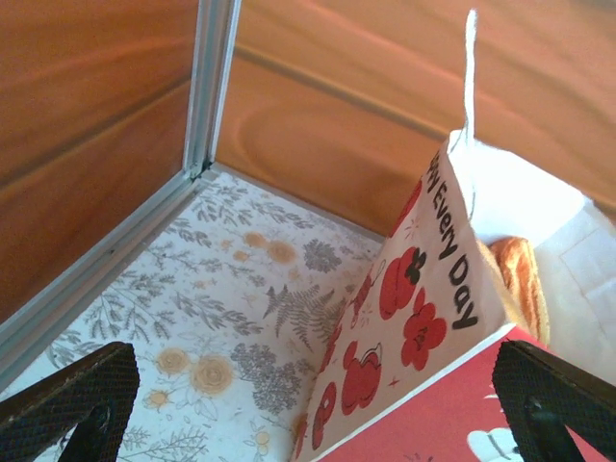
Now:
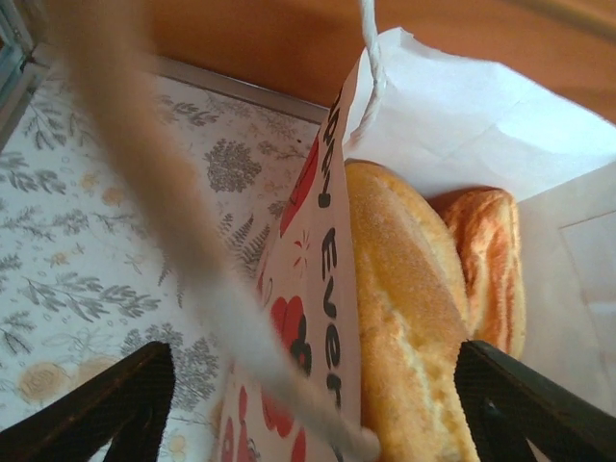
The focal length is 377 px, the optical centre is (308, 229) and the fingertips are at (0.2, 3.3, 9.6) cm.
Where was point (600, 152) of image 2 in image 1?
[571, 204]
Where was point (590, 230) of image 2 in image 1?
[577, 250]
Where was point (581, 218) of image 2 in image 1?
[571, 245]
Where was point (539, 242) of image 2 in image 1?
[550, 268]
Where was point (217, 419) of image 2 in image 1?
[296, 427]
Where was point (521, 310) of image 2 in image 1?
[543, 307]
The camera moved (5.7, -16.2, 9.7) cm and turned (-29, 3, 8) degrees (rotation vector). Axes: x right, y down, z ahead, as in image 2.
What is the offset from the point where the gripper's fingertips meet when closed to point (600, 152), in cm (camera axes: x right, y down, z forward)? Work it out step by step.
In image 1: (571, 204)
Lens distortion: small
With the camera's turn undone = (571, 204) rotated by (29, -3, -8) degrees = (572, -54)
Parallax in y = -54 - 152 = -206 px
Pixels from centre = -54 - 229 = -283 px
Depth = (focal length * move down - pixels from centre * move ahead) / parallax = (377 * (-16.2) - (-283) * 9.7) / (-206) = (-6107.4 - (-2745.1)) / (-206) = -3362.3 / (-206) = 16.3 cm
Right of the camera ~ 12.8 cm
Down from the camera ~ -3.4 cm
Offset = (right, down, depth) - fingertips = (12.8, -3.4, 16.3) - (0.2, 3.3, 9.6) = (12.6, -6.7, 6.7) cm
Would closing now pinch that exact spot? no
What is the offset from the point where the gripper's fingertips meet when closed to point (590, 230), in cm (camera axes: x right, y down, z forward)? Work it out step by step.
In image 1: (577, 250)
Lens distortion: small
With the camera's turn undone = (577, 250) rotated by (29, -3, -8) degrees = (568, 8)
Parallax in y = 8 - 230 = -222 px
Pixels from centre = 8 - 229 = -221 px
Depth = (focal length * move down - pixels from centre * move ahead) / parallax = (377 * (-16.2) - (-221) * 9.7) / (-222) = (-6107.4 - (-2143.7)) / (-222) = -3963.7 / (-222) = 17.9 cm
Right of the camera ~ 13.6 cm
Down from the camera ~ 0.0 cm
Offset = (right, down, depth) - fingertips = (13.6, 0.0, 17.9) - (0.2, 3.3, 9.6) = (13.4, -3.3, 8.3) cm
Would closing now pinch that exact spot? no
